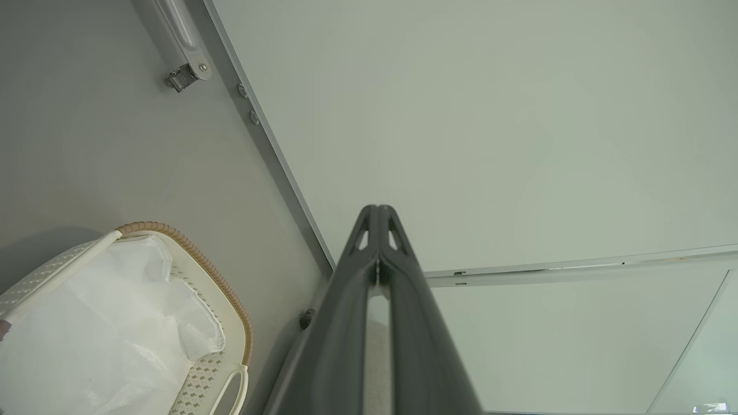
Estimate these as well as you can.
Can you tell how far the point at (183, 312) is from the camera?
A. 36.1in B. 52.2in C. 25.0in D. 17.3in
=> D
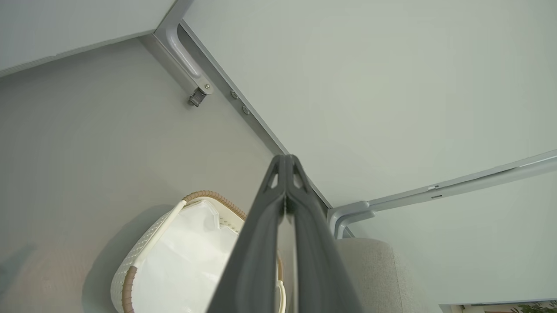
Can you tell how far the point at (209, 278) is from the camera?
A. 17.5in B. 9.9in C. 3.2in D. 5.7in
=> A
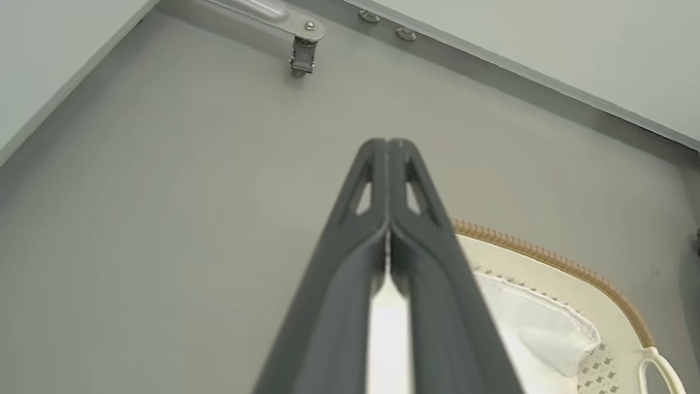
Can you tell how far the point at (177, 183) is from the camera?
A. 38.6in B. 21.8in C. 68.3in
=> B
